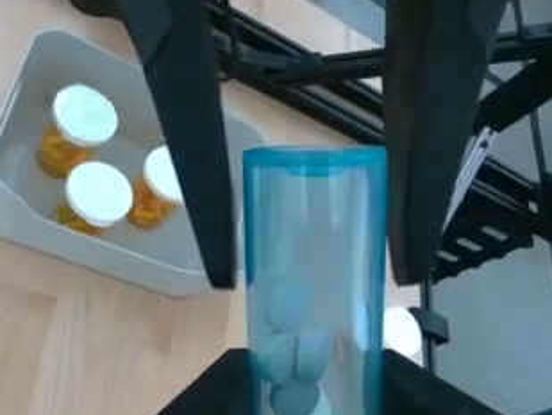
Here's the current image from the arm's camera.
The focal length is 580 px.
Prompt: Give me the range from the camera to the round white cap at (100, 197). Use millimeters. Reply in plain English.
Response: The round white cap at (100, 197) appears at a camera distance of 390 mm.

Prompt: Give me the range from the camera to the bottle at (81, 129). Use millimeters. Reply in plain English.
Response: The bottle at (81, 129) appears at a camera distance of 398 mm.

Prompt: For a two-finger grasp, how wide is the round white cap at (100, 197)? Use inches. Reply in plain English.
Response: A grasp on the round white cap at (100, 197) requires a jaw opening of about 1.7 in.

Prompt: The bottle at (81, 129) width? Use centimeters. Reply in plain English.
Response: The bottle at (81, 129) is approximately 3.7 cm in width.

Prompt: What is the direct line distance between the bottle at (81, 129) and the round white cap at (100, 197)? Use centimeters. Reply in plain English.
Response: A straight line from the bottle at (81, 129) to the round white cap at (100, 197) would be 5.1 cm long.

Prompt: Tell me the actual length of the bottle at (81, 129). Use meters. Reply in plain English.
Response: The estimate for the length of the bottle at (81, 129) is 0.072 m.

